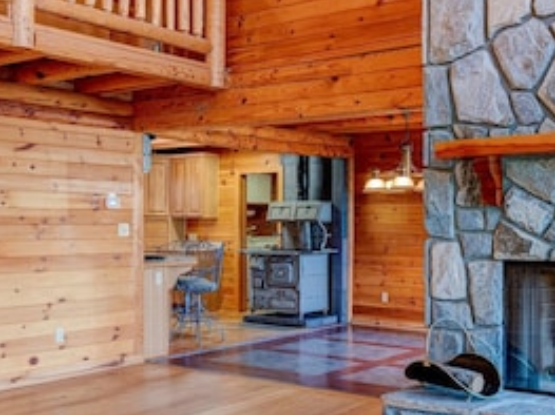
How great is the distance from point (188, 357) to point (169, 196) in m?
4.05

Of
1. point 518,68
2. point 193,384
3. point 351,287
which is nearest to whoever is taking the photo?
point 518,68

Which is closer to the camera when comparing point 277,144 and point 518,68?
point 518,68

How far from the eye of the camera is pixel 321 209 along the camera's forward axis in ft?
30.3

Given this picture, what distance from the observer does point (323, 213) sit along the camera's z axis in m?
9.25

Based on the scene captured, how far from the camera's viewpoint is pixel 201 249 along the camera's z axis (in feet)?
31.5

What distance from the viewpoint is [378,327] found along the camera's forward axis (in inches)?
358

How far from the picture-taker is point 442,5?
3.90 meters

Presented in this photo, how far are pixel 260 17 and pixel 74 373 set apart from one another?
10.5ft

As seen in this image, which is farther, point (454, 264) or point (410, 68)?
point (410, 68)

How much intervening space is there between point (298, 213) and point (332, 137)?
1.01 m

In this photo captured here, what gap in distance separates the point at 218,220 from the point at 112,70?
18.1 ft

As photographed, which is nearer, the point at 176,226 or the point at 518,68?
the point at 518,68

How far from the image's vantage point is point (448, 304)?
3.85m

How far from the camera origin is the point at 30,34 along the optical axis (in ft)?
15.1

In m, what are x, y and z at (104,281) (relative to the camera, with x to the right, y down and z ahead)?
(-1.48, 0.64, 6.49)

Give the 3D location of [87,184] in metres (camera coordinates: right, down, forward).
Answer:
(-1.58, -0.19, 6.38)

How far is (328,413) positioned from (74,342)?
7.92 feet

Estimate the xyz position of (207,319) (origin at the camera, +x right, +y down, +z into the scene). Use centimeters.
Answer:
(-88, 143, 956)

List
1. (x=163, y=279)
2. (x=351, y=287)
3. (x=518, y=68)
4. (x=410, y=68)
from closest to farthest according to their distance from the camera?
(x=518, y=68)
(x=410, y=68)
(x=163, y=279)
(x=351, y=287)

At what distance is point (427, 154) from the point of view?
3.88m

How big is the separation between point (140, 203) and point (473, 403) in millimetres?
4067

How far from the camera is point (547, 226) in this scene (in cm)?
353
